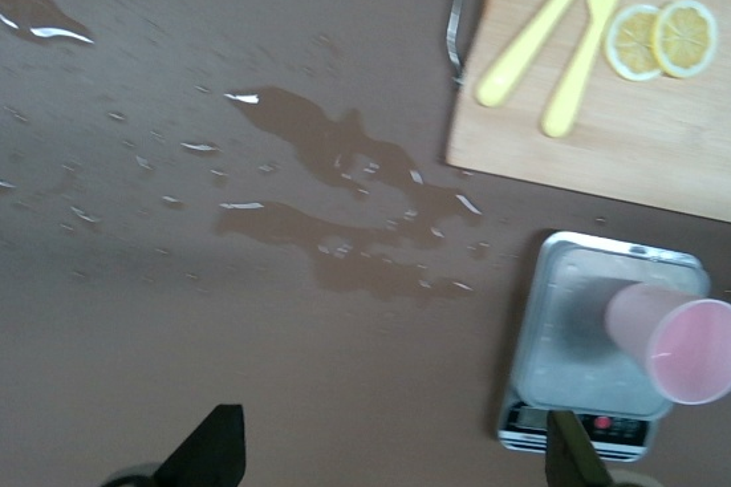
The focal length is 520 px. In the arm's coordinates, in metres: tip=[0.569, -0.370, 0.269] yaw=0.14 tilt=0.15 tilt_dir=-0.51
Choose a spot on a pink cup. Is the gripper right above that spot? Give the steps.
Pink cup: pixel (691, 343)
Going straight down, the gripper lands at: (378, 260)
Offset right in the picture ≈ 0.211 m
Offset up in the picture ≈ -0.044 m
Picture right, in the arm's axes = (cos(yaw), sin(yaw)) = (cos(0.14), sin(0.14)) = (0.990, 0.140)
Picture up, in the arm's axes = (-sin(yaw), cos(yaw)) = (-0.140, 0.990)
Move = offset right * picture right + offset up * picture up = 0.211 * (0.990, 0.140) + (-0.044) * (-0.140, 0.990) = (0.215, -0.014) m
Target = tip + move = (0.569, -0.370) + (0.215, -0.014) = (0.784, -0.384) m
Distance to move = sqrt(0.215^2 + (-0.014)^2) = 0.215 m
Lined up (within 0.02 m)? 0.215 >= 0.02, so no
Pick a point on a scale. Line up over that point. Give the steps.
Scale: pixel (571, 366)
Going straight down, the gripper lands at: (378, 260)
Offset right in the picture ≈ 0.157 m
Offset up in the picture ≈ -0.092 m
Picture right, in the arm's axes = (cos(yaw), sin(yaw)) = (cos(0.14), sin(0.14)) = (0.990, 0.140)
Picture up, in the arm's axes = (-sin(yaw), cos(yaw)) = (-0.140, 0.990)
Move = offset right * picture right + offset up * picture up = 0.157 * (0.990, 0.140) + (-0.092) * (-0.140, 0.990) = (0.168, -0.069) m
Target = tip + move = (0.569, -0.370) + (0.168, -0.069) = (0.737, -0.439) m
Distance to move = sqrt(0.168^2 + (-0.069)^2) = 0.182 m
Lined up already (within 0.02 m)? 0.182 >= 0.02, so no
